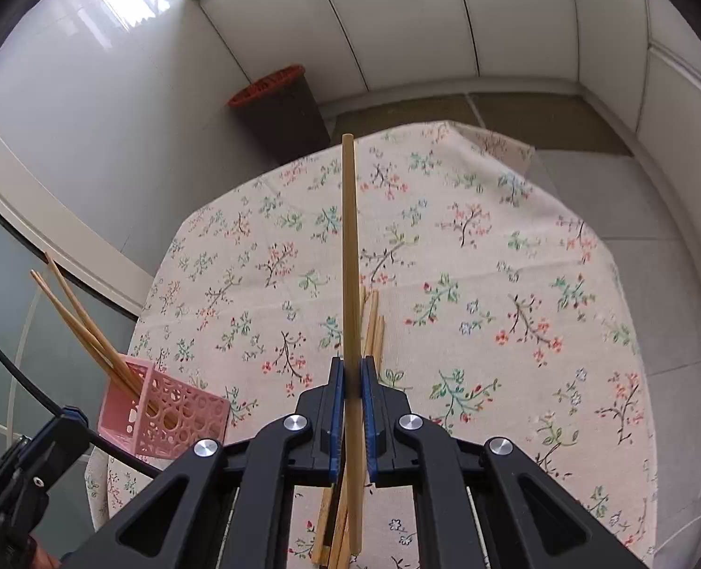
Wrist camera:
<question>Between point (x=311, y=159) and point (x=161, y=162), which is at greater depth? Tell me briefly.</question>
<answer>The farther one is point (x=161, y=162).</answer>
<question>Depth estimate for point (x=348, y=63), please. Tell me briefly.</question>
<answer>The camera is 30.6in from point (x=348, y=63).</answer>
<question>how far is it point (x=375, y=341) to point (x=382, y=530)
Tell me briefly.</question>
<answer>Best guess: 5.9in.</answer>
<question>i need the depth for point (x=375, y=341)
Tell me briefly.</question>
<answer>Approximately 8.9in.</answer>
